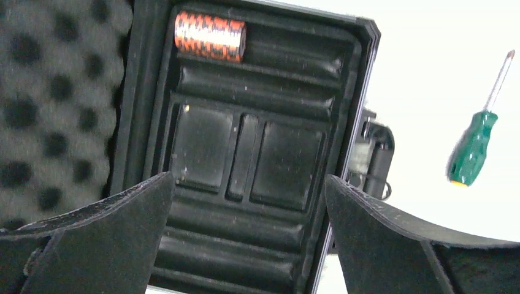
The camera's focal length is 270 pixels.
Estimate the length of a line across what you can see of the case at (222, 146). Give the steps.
Physical size ≈ 23.0 cm
Edge pixels: (117, 133), (347, 162)
Apparent size = √((347 − 117)² + (162 − 133)²) = 232 px
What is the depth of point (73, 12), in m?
0.222
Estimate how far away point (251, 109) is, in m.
0.286
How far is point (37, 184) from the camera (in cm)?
23.0
